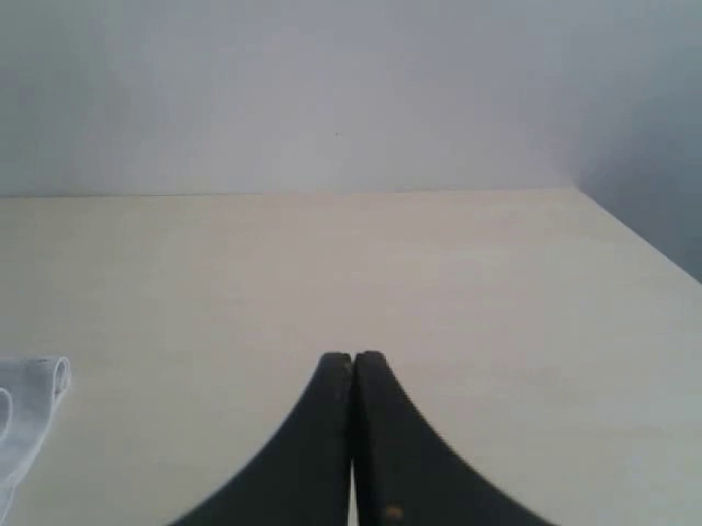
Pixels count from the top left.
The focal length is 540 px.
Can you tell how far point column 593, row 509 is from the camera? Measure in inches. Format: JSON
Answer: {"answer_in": 12.3}
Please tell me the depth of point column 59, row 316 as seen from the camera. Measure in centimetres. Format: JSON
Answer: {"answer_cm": 44.5}
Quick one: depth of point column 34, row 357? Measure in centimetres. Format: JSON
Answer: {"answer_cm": 36.2}
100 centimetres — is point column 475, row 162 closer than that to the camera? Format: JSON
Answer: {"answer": true}
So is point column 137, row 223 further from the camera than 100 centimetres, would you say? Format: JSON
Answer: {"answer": false}
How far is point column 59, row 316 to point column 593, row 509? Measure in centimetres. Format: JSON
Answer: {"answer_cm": 41.0}
